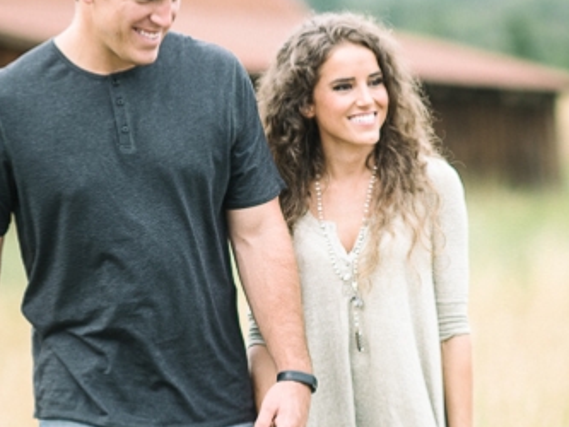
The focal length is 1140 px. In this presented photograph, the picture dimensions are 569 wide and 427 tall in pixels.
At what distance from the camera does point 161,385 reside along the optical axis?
276 cm

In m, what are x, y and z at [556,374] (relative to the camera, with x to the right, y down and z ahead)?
(1.58, 0.94, 6.63)

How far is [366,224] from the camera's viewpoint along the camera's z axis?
9.93 ft

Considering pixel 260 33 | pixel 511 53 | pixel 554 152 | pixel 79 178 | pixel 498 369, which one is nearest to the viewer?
pixel 79 178

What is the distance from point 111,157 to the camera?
9.02 ft

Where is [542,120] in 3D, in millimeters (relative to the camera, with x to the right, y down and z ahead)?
(4660, -1680, 20635)

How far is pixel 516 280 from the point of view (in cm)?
1034

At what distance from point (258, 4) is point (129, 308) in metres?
17.9

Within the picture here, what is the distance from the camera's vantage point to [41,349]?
2855 millimetres

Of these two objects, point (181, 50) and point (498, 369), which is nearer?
point (181, 50)

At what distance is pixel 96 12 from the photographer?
2724mm

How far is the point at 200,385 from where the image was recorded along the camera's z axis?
110 inches

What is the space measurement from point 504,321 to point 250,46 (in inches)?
311

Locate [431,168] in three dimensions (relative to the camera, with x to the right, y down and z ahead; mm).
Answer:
(400, -123, 3108)

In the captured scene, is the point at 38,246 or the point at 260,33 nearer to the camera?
the point at 38,246

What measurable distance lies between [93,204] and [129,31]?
0.42m

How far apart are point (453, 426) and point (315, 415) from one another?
378 millimetres

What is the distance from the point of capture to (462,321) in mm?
3014

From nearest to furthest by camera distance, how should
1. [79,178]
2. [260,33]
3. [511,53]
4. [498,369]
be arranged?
[79,178] → [498,369] → [260,33] → [511,53]

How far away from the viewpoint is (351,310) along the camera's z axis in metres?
2.95

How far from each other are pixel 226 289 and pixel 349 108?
588mm

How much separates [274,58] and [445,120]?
50.8 feet

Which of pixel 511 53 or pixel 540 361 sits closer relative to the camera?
pixel 540 361
